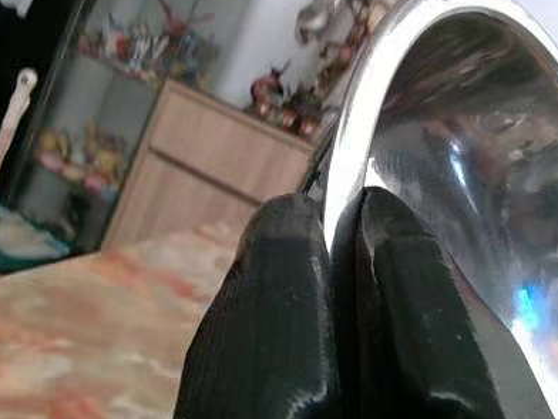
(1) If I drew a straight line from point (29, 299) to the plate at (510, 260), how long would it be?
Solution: 44.9 centimetres
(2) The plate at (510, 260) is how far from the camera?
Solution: 19.3 centimetres
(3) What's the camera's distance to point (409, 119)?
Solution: 16.2 centimetres
